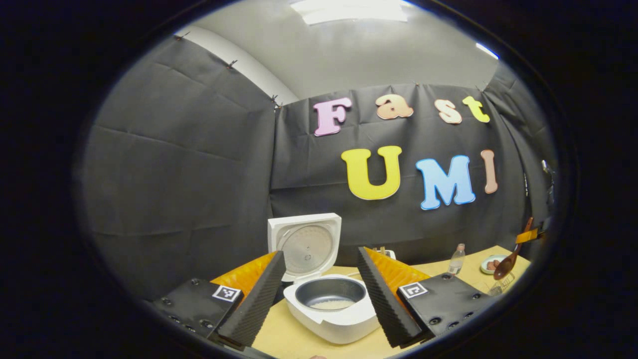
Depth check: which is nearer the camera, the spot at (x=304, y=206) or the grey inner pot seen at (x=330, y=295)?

Pretty sure it's the grey inner pot seen at (x=330, y=295).

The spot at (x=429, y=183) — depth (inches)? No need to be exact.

Somewhere near 29 in.

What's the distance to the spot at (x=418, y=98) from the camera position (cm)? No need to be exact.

The depth is 85 cm.

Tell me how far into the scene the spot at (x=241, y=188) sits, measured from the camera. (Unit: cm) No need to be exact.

Somewhere near 86 cm.

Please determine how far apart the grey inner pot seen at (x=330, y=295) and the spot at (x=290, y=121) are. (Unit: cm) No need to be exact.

Best guess: 129 cm.

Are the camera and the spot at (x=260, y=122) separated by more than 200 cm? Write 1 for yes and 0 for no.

0

